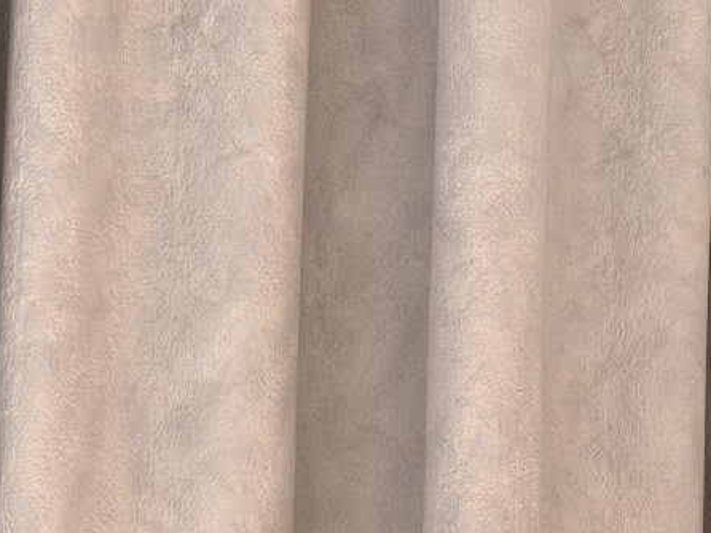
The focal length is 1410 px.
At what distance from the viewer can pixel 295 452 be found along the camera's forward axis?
0.65 metres

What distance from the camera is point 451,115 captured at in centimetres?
60

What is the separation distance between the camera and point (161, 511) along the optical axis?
0.62 metres

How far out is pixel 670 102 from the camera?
657 mm

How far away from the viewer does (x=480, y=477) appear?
23.3 inches

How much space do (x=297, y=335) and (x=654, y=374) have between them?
0.17 meters

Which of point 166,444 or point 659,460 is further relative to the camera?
point 659,460

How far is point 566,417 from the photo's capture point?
0.67 metres

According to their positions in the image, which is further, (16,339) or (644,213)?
(644,213)

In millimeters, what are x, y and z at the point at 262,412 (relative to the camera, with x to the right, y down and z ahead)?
(-41, 63, 615)

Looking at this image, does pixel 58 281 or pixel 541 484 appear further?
pixel 541 484

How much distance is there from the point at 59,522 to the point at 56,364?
7 cm

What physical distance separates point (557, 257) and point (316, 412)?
0.45 feet

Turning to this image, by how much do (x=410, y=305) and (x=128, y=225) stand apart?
0.15 metres

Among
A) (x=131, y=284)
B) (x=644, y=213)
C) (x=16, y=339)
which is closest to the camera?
(x=16, y=339)

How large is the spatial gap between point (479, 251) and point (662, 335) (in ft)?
0.39

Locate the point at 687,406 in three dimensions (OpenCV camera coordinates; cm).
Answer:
(15, 6, 66)

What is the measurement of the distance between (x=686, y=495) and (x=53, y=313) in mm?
301

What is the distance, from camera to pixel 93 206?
23.3 inches

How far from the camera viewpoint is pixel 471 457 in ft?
1.95

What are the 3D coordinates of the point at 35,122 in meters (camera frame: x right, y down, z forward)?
(-0.13, -0.06, 0.57)

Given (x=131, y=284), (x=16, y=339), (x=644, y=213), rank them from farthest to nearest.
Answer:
(x=644, y=213) > (x=131, y=284) > (x=16, y=339)

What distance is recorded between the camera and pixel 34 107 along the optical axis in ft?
1.87
